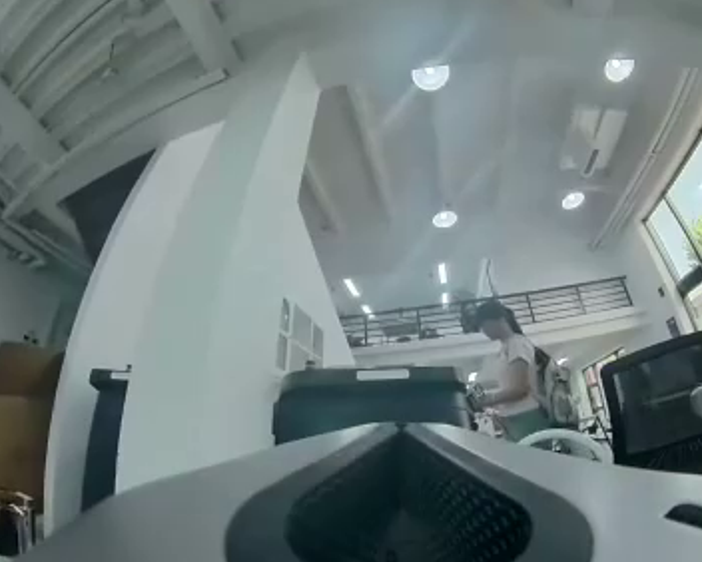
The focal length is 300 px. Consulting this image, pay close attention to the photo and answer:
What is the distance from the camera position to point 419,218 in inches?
280.34

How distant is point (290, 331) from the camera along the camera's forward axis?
2.283m

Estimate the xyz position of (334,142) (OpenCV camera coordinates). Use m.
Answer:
(-0.403, -2.794, 5.821)

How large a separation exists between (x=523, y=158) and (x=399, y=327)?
4715 millimetres

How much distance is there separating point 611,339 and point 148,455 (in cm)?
811.8

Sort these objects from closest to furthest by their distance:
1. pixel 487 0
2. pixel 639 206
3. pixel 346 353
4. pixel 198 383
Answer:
pixel 198 383 → pixel 487 0 → pixel 346 353 → pixel 639 206

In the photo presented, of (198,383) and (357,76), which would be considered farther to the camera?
(357,76)

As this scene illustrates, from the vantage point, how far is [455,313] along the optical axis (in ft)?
22.632

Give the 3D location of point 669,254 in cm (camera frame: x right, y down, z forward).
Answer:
(667.3, -56.7, 424.0)

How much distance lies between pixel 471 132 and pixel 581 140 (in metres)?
2.104

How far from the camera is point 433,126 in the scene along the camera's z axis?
16.960ft

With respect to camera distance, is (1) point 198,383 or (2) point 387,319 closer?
(1) point 198,383

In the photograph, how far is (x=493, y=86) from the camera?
13.657 ft

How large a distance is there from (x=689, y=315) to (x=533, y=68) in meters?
5.765

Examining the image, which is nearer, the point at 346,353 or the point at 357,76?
the point at 357,76

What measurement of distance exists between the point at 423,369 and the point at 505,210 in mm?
6955

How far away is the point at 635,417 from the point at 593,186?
22.541 feet

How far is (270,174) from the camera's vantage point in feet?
2.692

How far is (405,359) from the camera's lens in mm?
6347

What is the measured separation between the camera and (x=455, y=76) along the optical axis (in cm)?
413.9

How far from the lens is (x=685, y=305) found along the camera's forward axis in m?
3.853

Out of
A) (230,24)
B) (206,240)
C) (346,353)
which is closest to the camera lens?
(206,240)

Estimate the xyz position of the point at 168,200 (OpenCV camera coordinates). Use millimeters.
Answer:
(-1019, -436, 1568)
